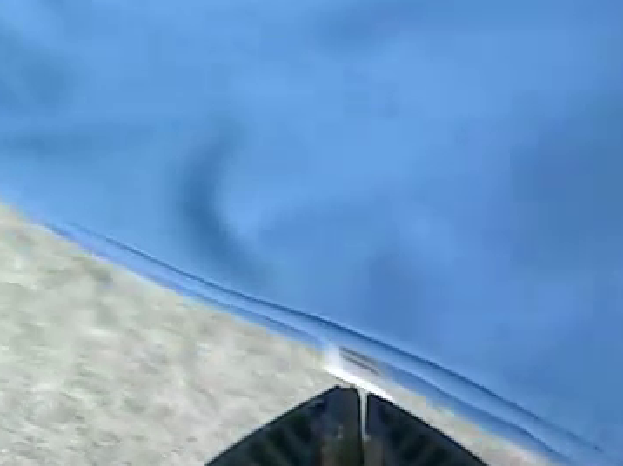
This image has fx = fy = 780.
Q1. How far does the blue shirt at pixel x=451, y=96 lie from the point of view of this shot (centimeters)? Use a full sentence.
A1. The distance from the camera to the blue shirt at pixel x=451, y=96 is 15.1 cm.

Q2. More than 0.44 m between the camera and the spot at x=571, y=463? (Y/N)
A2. N

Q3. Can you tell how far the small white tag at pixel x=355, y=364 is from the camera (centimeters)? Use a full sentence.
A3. Relative to the camera, the small white tag at pixel x=355, y=364 sits at a depth of 19.3 cm.

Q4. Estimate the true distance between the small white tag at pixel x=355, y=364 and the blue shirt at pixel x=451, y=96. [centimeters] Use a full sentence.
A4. The direct distance between the small white tag at pixel x=355, y=364 and the blue shirt at pixel x=451, y=96 works out to 7.4 cm.

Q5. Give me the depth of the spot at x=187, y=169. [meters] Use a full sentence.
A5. Along the camera's viewing axis, the spot at x=187, y=169 is 0.175 m out.

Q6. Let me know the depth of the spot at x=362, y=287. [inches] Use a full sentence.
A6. The distance from the camera to the spot at x=362, y=287 is 7.1 in.

